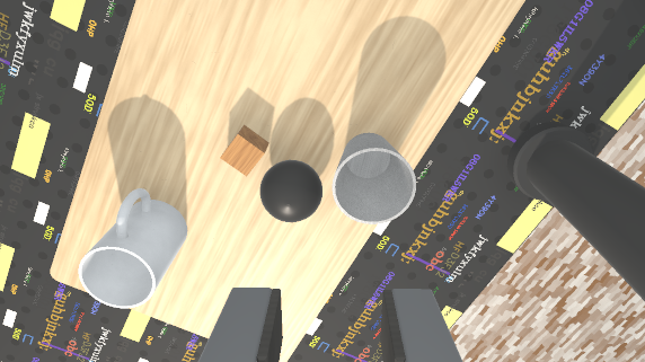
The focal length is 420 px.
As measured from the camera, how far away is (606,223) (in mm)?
322

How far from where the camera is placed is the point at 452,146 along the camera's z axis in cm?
48.3

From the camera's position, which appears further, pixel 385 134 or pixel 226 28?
pixel 385 134

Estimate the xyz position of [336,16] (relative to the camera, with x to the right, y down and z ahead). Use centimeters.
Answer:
(1.5, -16.7, 42.8)

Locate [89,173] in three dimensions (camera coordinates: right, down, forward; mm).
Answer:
(-274, -9, 508)

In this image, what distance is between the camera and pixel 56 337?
617 millimetres

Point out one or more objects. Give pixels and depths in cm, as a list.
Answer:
- cup [372, 181]: 49.0 cm
- block [245, 150]: 45.4 cm
- ball [291, 191]: 43.7 cm
- mug [142, 239]: 44.9 cm

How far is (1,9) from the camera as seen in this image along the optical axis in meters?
0.44

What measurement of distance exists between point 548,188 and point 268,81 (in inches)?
12.22

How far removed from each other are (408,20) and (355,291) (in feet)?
1.14

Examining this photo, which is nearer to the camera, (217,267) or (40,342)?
(217,267)

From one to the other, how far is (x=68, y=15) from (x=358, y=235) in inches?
15.62

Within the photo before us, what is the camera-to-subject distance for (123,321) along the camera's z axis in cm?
60.2

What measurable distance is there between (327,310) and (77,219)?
342 millimetres

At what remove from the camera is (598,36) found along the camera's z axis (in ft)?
1.41

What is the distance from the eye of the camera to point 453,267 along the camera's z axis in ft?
1.81

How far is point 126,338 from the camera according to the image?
0.61m

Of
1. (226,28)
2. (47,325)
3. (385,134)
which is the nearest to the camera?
(226,28)
